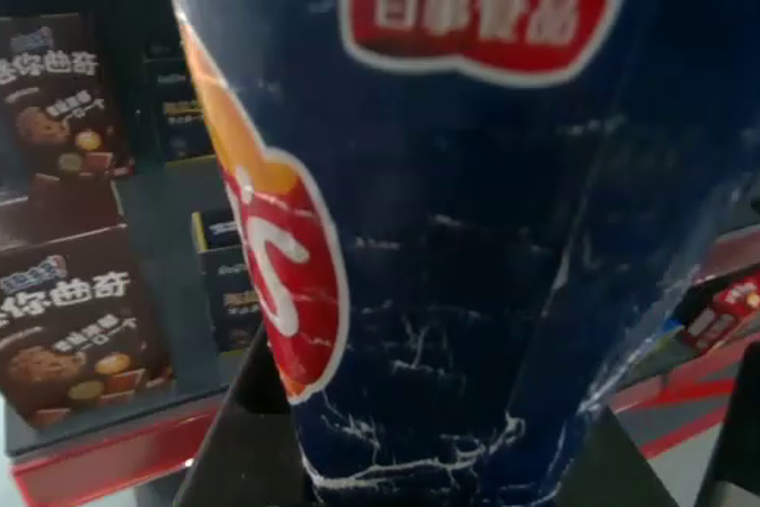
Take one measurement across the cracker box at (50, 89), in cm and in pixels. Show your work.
Actual size: about 8.7 cm
Endpoints: (0, 115), (104, 63)
Size in the image = sqrt((104 - 0)^2 + (115 - 63)^2) = 116 px
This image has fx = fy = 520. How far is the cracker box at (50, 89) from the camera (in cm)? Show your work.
Depth = focal length * actual size / size in the image = 520 * 8.7 / 116 = 39.0 cm
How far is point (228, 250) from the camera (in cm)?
30.7
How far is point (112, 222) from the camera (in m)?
0.25
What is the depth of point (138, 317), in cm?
30.0
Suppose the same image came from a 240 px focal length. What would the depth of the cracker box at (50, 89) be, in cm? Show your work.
Depth = focal length * actual size / size in the image = 240 * 8.7 / 116 = 18.0 cm
